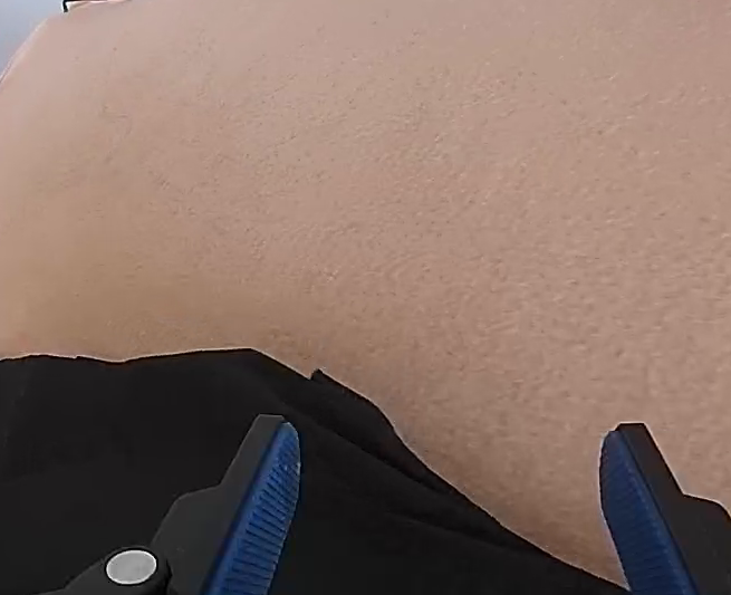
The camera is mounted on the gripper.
the point at column 422, row 291 camera distance: 200 millimetres
the point at column 416, row 480 camera distance: 162 millimetres
the point at column 486, row 483 camera distance: 162 millimetres
the point at column 345, row 394 camera distance: 187 millimetres
